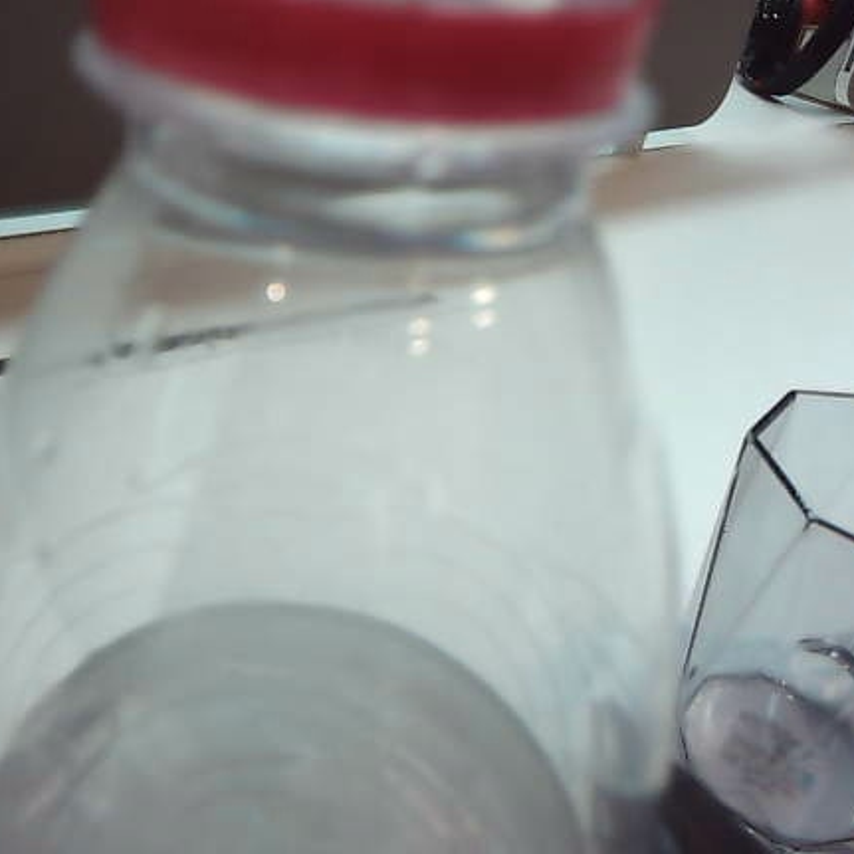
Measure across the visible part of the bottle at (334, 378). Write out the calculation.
Real size: about 29.7 cm
Edges: (2, 378), (631, 378)
Size in pixels = 631 - 2 = 629 px
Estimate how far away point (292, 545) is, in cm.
33.6
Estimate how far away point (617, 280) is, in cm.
55.2
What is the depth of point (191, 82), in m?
0.52
